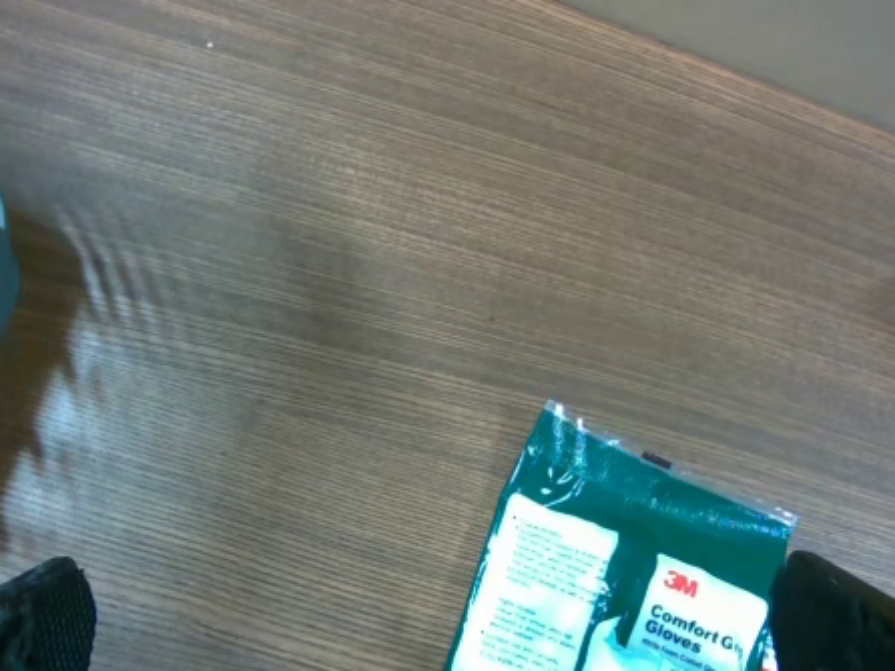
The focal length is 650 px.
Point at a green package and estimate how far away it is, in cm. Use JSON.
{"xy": [613, 629], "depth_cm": 28.1}
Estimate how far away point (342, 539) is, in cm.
28.7
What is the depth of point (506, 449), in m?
0.311
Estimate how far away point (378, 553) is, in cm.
28.8
